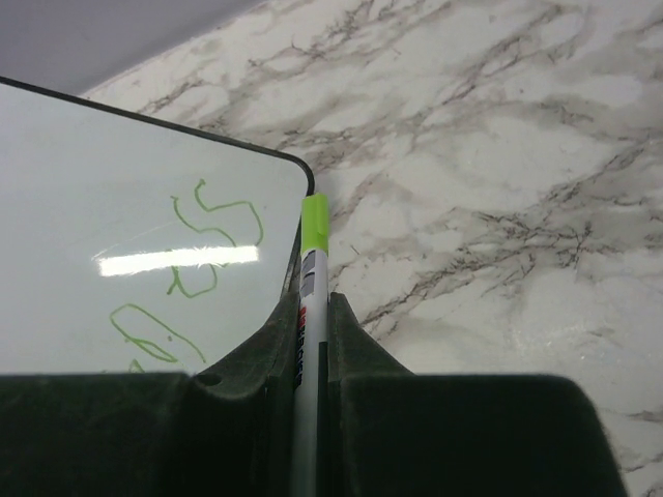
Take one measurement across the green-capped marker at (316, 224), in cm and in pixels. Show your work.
Actual span ≈ 1.1 cm
Edges: (301, 224), (327, 224)
Span in the image = 327 - 301 = 26 px
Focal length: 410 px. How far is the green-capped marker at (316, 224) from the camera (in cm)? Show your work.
Depth = focal length * actual span / span in the image = 410 * 1.1 / 26 = 17.3 cm
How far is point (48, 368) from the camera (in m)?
0.273
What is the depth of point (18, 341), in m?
0.273
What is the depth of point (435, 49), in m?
0.371
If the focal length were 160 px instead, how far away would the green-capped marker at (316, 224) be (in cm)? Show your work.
Depth = focal length * actual span / span in the image = 160 * 1.1 / 26 = 6.8 cm
